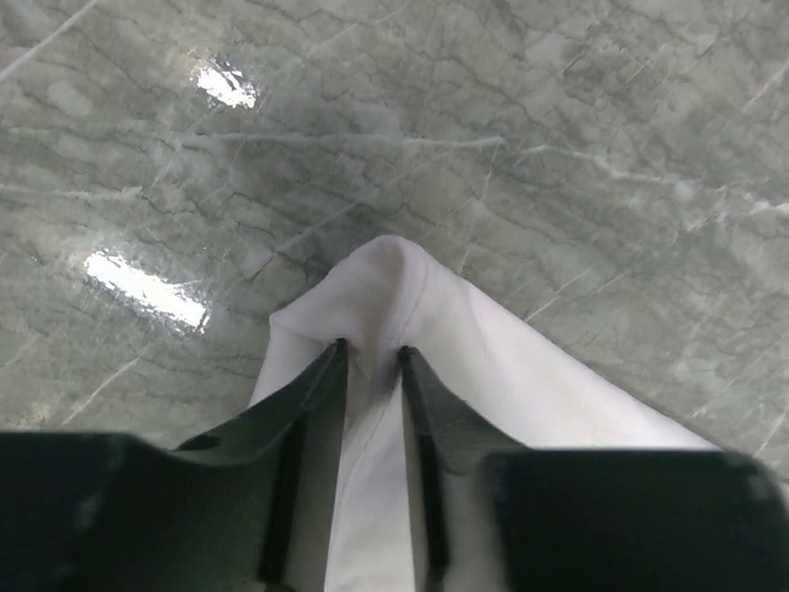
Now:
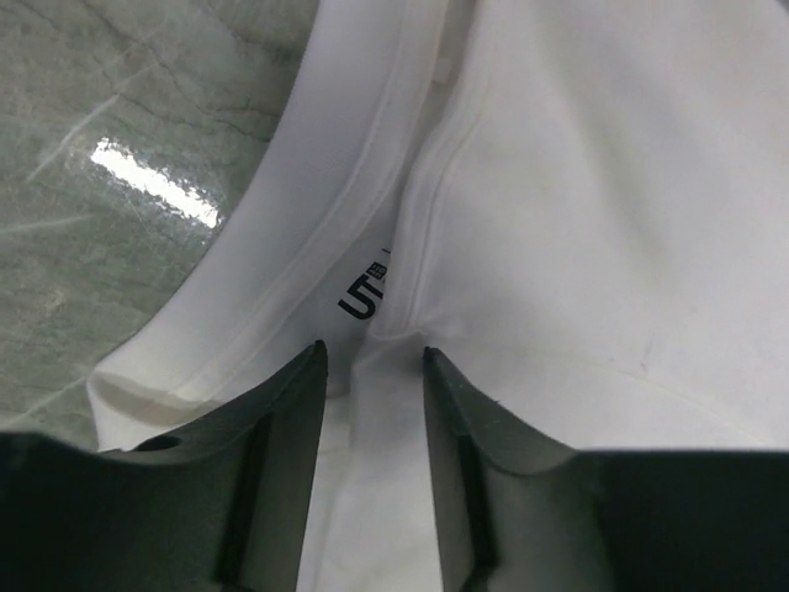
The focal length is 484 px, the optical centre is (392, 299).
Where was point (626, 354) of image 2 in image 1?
hidden
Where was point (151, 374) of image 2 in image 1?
hidden
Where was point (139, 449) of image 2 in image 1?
on the gripper
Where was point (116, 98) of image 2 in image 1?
[136, 360]
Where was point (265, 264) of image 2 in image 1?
hidden
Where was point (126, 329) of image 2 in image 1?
hidden
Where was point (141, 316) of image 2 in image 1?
hidden
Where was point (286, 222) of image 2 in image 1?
hidden
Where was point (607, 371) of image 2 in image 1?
hidden
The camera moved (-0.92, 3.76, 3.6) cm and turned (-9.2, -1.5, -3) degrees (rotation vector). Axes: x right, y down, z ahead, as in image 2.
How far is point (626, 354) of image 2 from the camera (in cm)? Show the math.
Match in image 1: hidden, so can't triangulate
Estimated depth ≈ 16.6 cm
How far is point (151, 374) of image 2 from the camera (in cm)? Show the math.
Match in image 1: hidden, so can't triangulate
Estimated depth ≈ 14.5 cm
